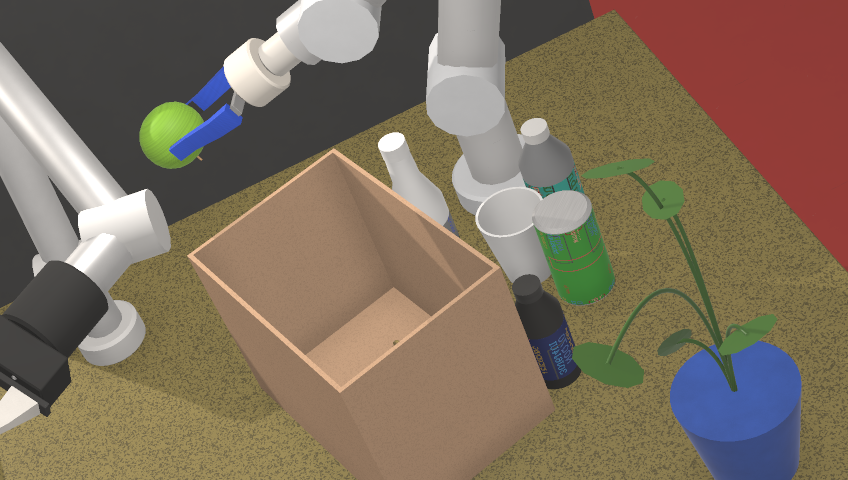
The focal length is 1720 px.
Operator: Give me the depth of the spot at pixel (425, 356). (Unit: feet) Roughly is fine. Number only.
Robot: 5
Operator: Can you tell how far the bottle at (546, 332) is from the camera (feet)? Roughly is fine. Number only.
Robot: 6
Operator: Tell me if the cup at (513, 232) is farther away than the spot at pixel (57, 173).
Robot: yes
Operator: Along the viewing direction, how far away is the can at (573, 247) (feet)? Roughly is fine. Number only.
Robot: 6
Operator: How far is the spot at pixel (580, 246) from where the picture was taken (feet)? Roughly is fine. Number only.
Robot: 6
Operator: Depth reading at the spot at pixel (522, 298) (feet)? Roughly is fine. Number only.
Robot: 6
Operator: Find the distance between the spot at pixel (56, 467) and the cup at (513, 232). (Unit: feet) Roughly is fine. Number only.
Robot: 2
